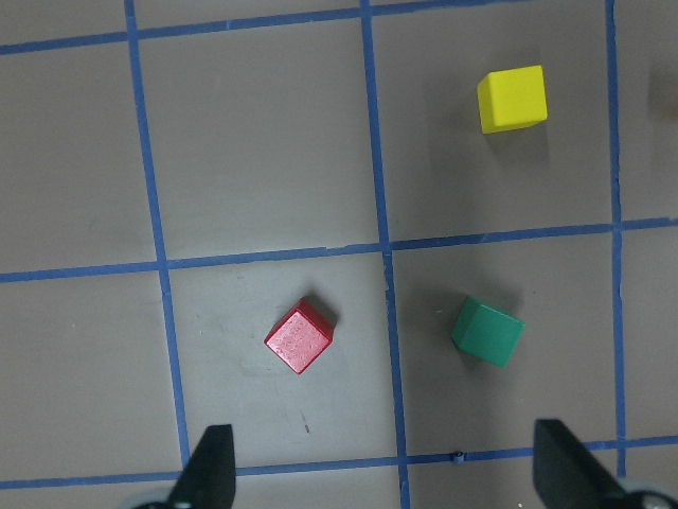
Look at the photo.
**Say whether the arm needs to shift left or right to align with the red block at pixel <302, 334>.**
left

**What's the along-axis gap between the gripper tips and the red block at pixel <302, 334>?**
12.5 inches

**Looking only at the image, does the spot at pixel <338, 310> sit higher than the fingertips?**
yes

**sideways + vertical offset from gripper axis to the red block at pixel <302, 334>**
2.1 inches to the left / 2.2 inches down

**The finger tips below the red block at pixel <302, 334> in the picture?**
yes

